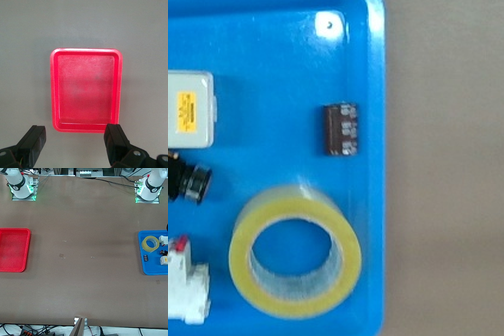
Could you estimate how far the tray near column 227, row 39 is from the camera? 15.5 inches
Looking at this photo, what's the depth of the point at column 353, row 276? 15.8 inches
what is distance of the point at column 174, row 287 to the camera 15.3 inches
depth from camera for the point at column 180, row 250 15.4 inches
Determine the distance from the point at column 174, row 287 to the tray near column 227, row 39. 8.7 inches
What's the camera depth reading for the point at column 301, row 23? 15.8 inches
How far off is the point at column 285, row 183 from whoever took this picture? 16.8 inches
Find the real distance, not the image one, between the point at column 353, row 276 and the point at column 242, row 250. 3.9 inches
